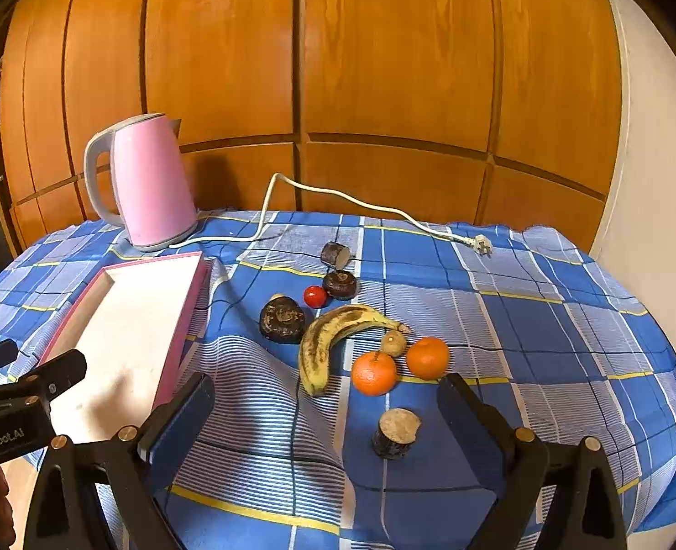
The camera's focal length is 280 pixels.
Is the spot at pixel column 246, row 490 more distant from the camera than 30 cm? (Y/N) N
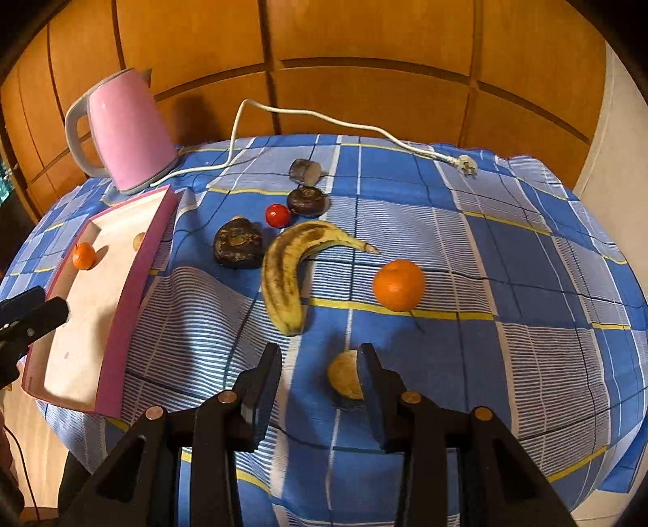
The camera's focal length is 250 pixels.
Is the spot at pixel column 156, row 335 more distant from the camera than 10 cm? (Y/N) Y
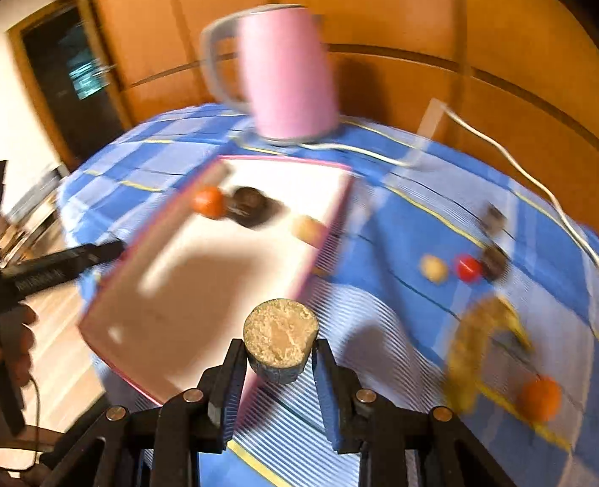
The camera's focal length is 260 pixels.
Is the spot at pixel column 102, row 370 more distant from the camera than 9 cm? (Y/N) Y
